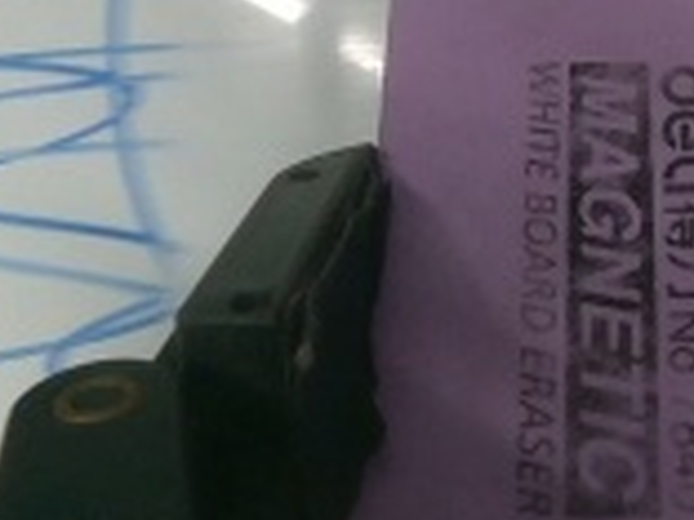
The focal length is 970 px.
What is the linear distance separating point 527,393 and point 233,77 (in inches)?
3.04

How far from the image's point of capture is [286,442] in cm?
7.1

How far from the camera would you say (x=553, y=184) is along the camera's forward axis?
0.277 feet

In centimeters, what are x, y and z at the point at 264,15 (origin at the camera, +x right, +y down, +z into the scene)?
(-1.2, -3.6, 14.4)

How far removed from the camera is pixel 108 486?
6.1 centimetres

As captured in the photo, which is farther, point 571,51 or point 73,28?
point 73,28

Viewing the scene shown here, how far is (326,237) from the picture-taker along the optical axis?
0.078 metres

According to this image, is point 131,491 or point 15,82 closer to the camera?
point 131,491

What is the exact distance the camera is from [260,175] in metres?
0.136

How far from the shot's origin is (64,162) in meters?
0.141

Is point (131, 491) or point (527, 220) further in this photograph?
point (527, 220)

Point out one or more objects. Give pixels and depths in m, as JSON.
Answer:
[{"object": "eraser", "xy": [625, 202], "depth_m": 0.082}]

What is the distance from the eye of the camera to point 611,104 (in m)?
0.085

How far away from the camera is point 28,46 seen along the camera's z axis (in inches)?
5.85

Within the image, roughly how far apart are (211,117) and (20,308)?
3.5cm

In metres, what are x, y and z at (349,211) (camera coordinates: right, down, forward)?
(0.000, -0.004, 0.083)
